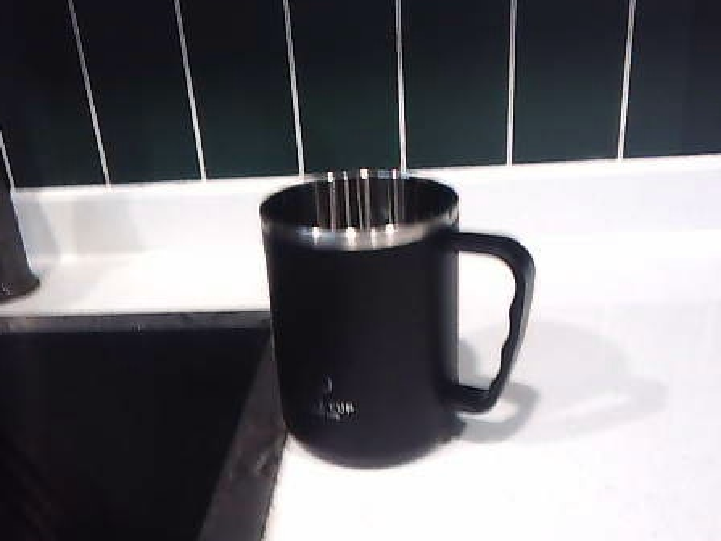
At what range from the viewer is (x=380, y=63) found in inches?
20.62

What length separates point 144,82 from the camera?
538mm

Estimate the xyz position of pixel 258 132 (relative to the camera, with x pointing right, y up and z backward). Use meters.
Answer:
(-0.077, 0.103, -0.547)

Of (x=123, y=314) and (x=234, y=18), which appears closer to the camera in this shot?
(x=123, y=314)

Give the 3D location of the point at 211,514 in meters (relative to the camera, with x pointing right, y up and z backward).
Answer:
(-0.061, -0.100, -0.293)

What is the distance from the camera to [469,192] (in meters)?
0.544

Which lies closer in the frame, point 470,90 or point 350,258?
point 350,258

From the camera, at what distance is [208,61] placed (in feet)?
1.736

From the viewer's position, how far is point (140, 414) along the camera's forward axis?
469mm

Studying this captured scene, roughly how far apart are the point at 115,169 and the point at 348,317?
0.340 m

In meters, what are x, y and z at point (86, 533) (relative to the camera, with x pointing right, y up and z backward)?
(-0.196, -0.188, -0.508)

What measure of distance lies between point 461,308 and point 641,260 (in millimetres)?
143

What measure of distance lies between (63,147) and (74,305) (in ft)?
0.449

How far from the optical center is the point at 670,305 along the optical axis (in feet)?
1.474

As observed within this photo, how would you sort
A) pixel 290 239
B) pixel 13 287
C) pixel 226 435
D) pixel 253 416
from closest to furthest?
pixel 290 239 → pixel 253 416 → pixel 226 435 → pixel 13 287

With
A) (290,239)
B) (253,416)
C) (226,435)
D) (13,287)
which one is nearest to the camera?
(290,239)

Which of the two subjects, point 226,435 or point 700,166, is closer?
point 226,435

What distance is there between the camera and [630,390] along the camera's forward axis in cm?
36.5

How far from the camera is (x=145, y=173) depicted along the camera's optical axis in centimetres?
56.5

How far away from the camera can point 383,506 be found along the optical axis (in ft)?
0.976

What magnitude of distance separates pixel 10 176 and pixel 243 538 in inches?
16.26

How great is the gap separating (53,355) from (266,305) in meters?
0.139

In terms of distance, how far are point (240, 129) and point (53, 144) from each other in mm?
148
